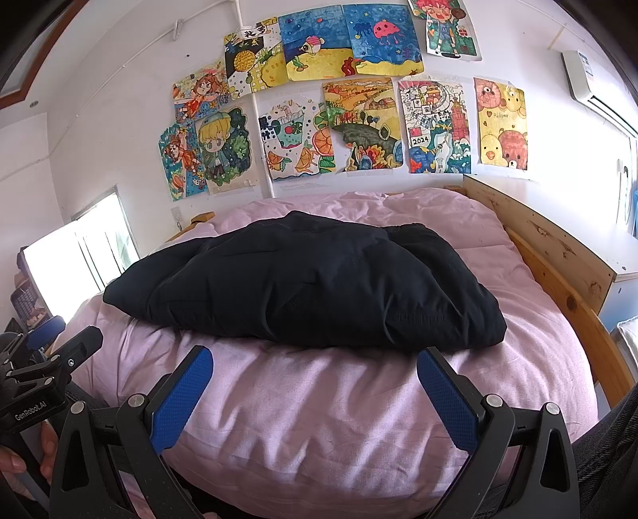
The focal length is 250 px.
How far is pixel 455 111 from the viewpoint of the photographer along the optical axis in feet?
2.016

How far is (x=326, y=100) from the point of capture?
68.7cm

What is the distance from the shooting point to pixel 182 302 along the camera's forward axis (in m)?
0.224

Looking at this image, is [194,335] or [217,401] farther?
[194,335]

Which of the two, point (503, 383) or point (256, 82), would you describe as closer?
point (503, 383)

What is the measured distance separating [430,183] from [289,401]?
842 mm

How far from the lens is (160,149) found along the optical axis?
0.859 m

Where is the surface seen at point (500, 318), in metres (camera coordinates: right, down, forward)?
(0.151, 0.036, 0.162)

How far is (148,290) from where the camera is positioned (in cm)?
25.6

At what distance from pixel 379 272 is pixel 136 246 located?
5.149ft

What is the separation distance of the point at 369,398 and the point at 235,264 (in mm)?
171

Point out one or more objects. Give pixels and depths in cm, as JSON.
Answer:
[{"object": "pink cover", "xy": [319, 407], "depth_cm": 18.1}]

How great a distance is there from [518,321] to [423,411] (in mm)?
165

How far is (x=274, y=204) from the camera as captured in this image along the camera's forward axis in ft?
2.530

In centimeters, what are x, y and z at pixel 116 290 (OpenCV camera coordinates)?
(-29.4, 2.2, 26.3)

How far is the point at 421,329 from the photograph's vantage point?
17.2 cm

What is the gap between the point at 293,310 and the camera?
0.197m

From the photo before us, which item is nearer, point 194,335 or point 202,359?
point 202,359
